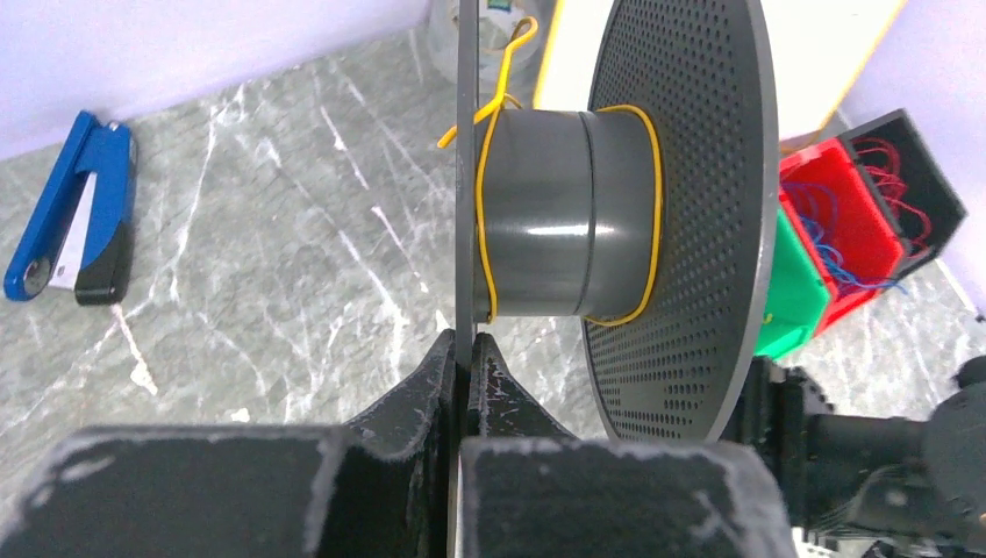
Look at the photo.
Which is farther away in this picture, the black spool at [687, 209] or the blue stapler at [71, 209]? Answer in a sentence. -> Of the two, the black spool at [687, 209] and the blue stapler at [71, 209], the farther is the blue stapler.
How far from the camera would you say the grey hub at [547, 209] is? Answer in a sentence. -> The grey hub at [547, 209] is at a depth of 6.3 inches.
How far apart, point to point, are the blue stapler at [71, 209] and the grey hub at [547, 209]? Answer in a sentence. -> As the crow flies, the blue stapler at [71, 209] to the grey hub at [547, 209] is 16.0 inches.
